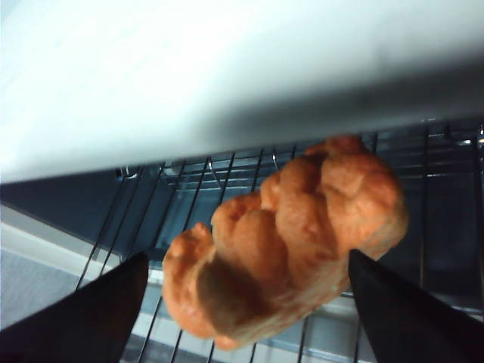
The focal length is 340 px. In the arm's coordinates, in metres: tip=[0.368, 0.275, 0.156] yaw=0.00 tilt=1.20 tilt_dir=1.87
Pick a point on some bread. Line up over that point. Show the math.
Bread: at (287, 242)
Where the gripper would land: (250, 262)
Error right in the image ~ 0.014 m
Error up in the image ~ 0.005 m
Image right, in the arm's axes = (cos(yaw), sin(yaw)) = (cos(0.00), sin(0.00)) = (1.000, 0.000)
Image up, in the arm's axes = (-sin(yaw), cos(yaw)) = (0.000, 1.000)
Move = error right * image right + error up * image up = 0.014 * (1.000, 0.000) + 0.005 * (0.000, 1.000) = (0.014, 0.005) m
Target = tip + move = (0.368, 0.275) + (0.014, 0.005) = (0.382, 0.280) m
Length of the move = sqrt(0.014**2 + 0.005**2) = 0.015 m
Lined up to begin with (within 0.02 m)? 0.015 < 0.02, so yes
